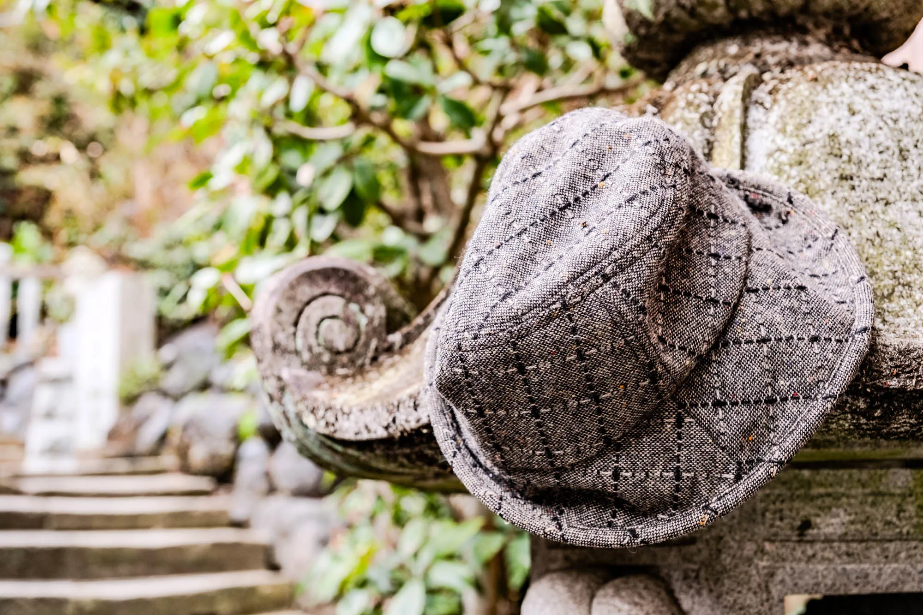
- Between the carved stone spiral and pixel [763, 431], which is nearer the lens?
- pixel [763, 431]
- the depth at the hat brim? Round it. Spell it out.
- sixty-two centimetres
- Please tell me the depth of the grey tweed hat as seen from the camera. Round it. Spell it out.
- fifty-eight centimetres
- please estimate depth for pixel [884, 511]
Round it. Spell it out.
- eighty-one centimetres
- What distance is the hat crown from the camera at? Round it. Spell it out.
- fifty-seven centimetres
